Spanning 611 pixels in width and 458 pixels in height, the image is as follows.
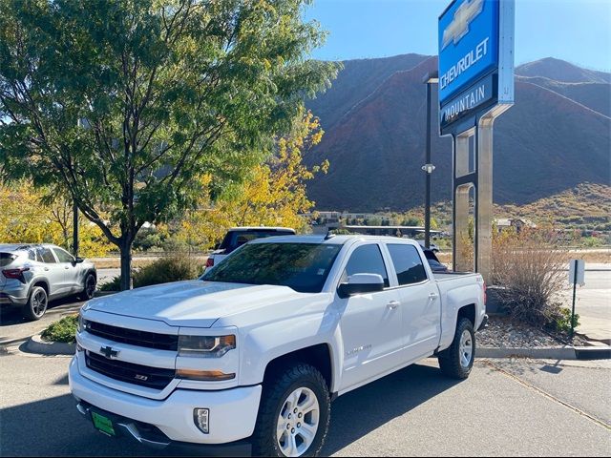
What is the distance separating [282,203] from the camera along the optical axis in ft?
58.3

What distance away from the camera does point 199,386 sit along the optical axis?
3275mm

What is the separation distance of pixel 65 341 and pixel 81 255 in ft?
37.8

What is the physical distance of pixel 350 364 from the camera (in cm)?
423

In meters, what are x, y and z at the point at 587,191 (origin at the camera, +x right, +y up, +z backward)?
(34.77, 4.65, -61.12)

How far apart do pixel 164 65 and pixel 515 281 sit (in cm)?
746

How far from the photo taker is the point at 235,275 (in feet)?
16.4

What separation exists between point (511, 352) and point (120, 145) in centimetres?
747

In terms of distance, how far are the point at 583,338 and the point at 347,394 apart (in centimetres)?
512

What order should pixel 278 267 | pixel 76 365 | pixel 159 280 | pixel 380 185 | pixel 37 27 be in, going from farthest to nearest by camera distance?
pixel 380 185 → pixel 159 280 → pixel 37 27 → pixel 278 267 → pixel 76 365

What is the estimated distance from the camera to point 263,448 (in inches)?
132

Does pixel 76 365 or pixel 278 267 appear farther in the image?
pixel 278 267

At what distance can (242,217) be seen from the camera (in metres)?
16.1

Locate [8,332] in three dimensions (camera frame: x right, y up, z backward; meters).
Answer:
(-5.39, -1.88, -8.99)

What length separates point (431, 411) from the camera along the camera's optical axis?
5.09 meters

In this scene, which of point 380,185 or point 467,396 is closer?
point 467,396

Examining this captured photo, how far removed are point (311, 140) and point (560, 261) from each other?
10.6 m

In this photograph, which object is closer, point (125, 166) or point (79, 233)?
point (125, 166)

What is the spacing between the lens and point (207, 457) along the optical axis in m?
3.34

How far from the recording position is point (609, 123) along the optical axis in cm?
7825

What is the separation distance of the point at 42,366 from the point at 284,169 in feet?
39.1

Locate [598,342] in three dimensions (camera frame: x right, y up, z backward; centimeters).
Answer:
(488, -189, -827)

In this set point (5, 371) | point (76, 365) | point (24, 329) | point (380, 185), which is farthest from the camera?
point (380, 185)
